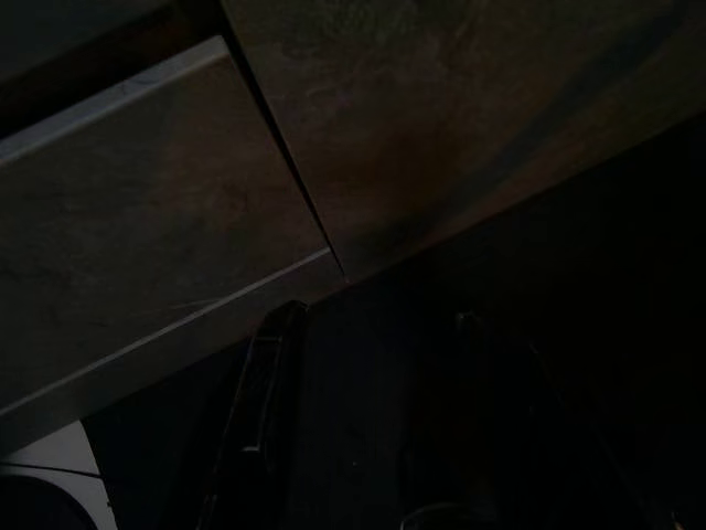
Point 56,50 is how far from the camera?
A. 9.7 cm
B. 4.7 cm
A.
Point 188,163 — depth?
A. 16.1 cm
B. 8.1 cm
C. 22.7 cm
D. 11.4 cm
A.
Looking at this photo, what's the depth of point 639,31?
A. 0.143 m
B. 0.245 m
B.
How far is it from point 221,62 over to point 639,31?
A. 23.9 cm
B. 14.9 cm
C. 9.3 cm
A.
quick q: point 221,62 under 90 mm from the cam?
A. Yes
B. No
B.
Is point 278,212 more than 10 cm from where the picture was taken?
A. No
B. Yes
B.
